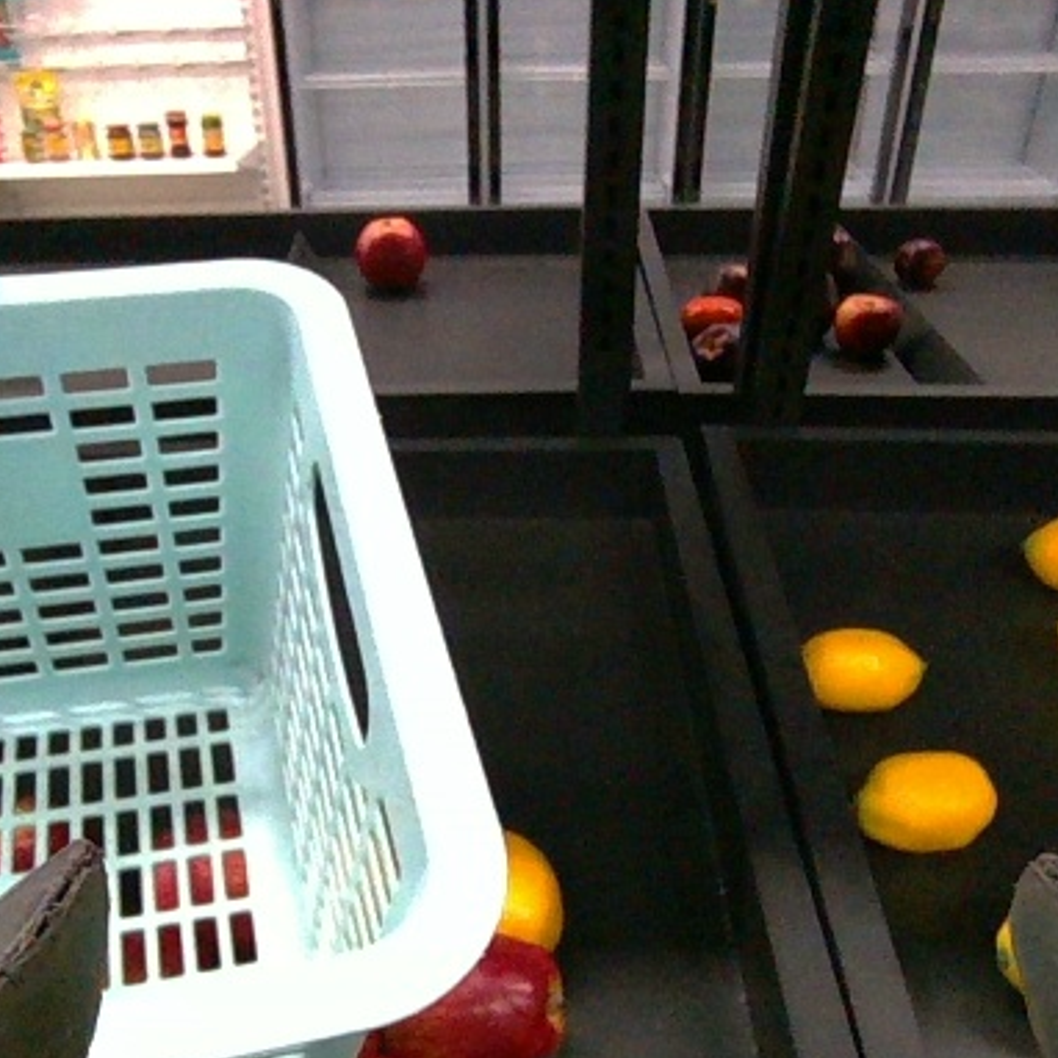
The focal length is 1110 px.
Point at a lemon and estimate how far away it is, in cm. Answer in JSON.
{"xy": [931, 796], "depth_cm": 63.8}
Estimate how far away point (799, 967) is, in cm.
52.2
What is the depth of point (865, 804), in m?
0.654
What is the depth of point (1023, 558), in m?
0.877
